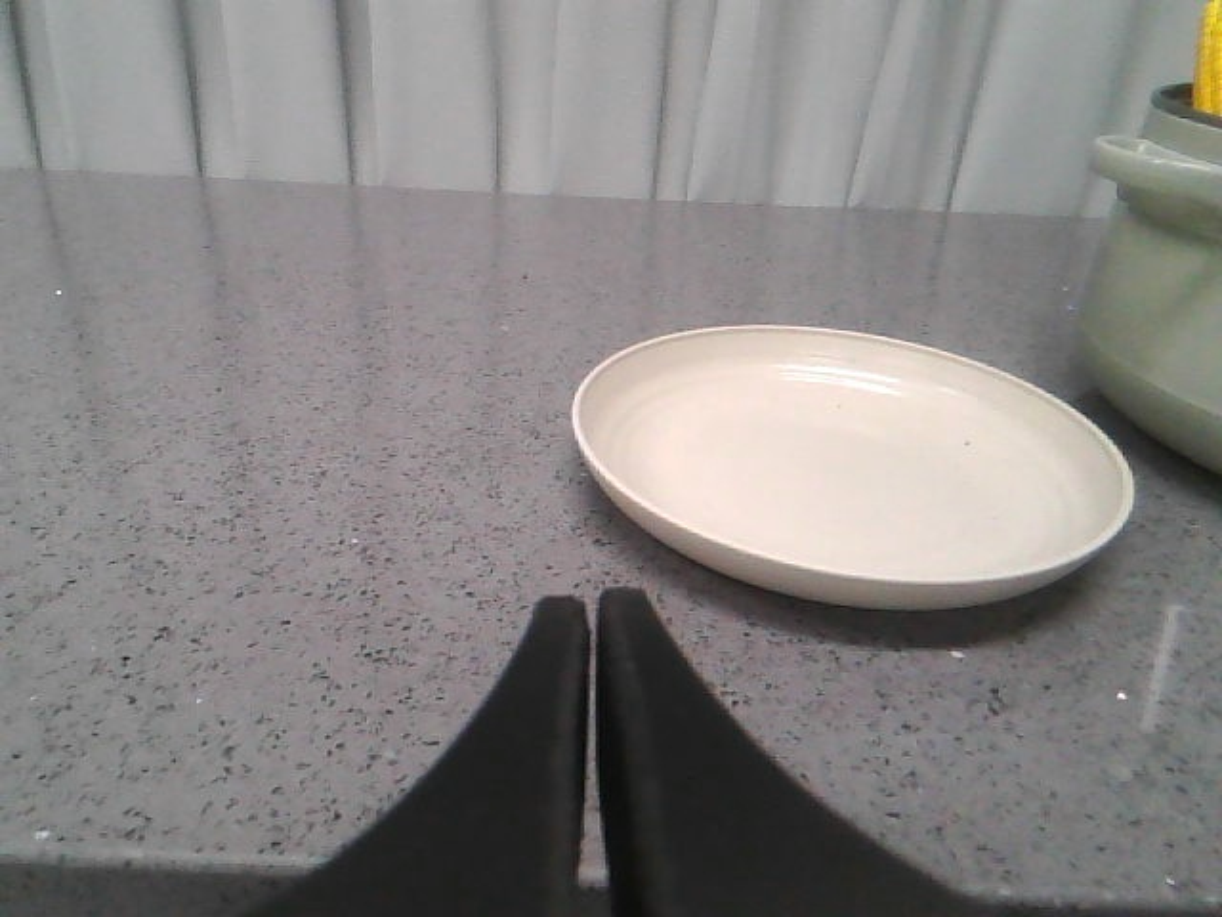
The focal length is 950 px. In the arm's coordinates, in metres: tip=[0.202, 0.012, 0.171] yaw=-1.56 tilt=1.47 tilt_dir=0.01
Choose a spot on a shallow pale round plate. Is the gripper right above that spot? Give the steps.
Shallow pale round plate: at (829, 467)
Going straight down, the gripper lands: below the picture
Offset right in the picture ≈ 0.099 m
Offset up in the picture ≈ 0.222 m
Picture right, in the arm's axes = (cos(yaw), sin(yaw)) = (cos(-1.56), sin(-1.56)) = (0.011, -1.000)
Picture up, in the arm's axes = (-sin(yaw), cos(yaw)) = (1.000, 0.011)
Move = offset right * picture right + offset up * picture up = 0.099 * (0.011, -1.000) + 0.222 * (1.000, 0.011) = (0.223, -0.097) m
New position = tip + move = (0.202, 0.012) + (0.223, -0.097) = (0.425, -0.085) m
Distance to move = sqrt(0.223^2 + (-0.097)^2) = 0.243 m
Lined up (within 0.02 m)? 0.243 >= 0.02, so no
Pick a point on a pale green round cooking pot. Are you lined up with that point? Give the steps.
Pale green round cooking pot: at (1152, 306)
Going straight down, the gripper lands: below the picture
Offset right in the picture ≈ 0.222 m
Offset up in the picture ≈ 0.252 m
Picture right, in the arm's axes = (cos(yaw), sin(yaw)) = (cos(-1.56), sin(-1.56)) = (0.011, -1.000)
Picture up, in the arm's axes = (-sin(yaw), cos(yaw)) = (1.000, 0.011)
Move = offset right * picture right + offset up * picture up = 0.222 * (0.011, -1.000) + 0.252 * (1.000, 0.011) = (0.254, -0.219) m
New position = tip + move = (0.202, 0.012) + (0.254, -0.219) = (0.456, -0.207) m
Distance to move = sqrt(0.254^2 + (-0.219)^2) = 0.335 m
Lined up (within 0.02 m)? 0.335 >= 0.02, so no
